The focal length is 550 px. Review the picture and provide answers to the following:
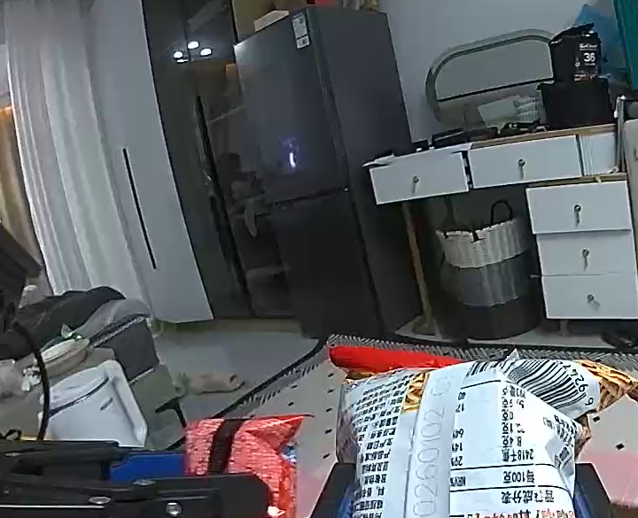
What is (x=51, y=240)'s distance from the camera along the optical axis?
11.108 ft

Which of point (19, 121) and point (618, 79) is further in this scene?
point (19, 121)

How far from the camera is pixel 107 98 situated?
3.450 metres

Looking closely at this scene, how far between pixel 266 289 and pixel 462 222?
47.60 inches

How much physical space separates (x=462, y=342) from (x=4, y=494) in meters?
2.121

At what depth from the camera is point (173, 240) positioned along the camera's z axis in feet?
11.083

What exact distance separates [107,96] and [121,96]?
0.184 metres

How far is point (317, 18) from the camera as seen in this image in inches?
84.70

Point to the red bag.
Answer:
(242,467)

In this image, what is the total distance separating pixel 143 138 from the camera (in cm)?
328.9

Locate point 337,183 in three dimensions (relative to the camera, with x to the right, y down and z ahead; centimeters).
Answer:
(7.0, -31.7, 230.1)

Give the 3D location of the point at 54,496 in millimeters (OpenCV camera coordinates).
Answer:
(-82, 63, 136)

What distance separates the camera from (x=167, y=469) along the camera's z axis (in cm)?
18.5

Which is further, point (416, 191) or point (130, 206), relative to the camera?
point (130, 206)

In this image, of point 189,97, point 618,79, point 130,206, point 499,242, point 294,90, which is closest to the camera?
point 618,79

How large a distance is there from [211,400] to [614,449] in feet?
5.463

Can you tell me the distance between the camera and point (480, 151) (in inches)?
72.96

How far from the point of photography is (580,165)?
164.3 centimetres
